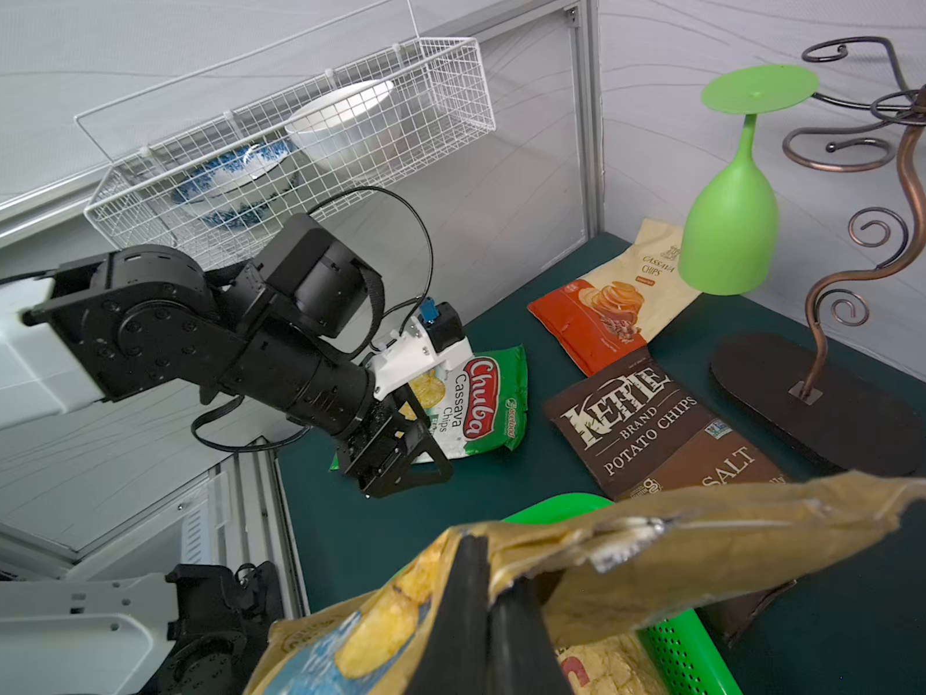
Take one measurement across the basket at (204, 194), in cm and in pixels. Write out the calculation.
Actual span ≈ 13.5 cm
Edges: (267, 96), (314, 204)
Span in pixels = √((314 − 267)² + (204 − 96)²) = 118 px
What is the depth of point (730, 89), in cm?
32.5
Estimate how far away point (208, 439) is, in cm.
61.6
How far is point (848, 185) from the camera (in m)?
0.434
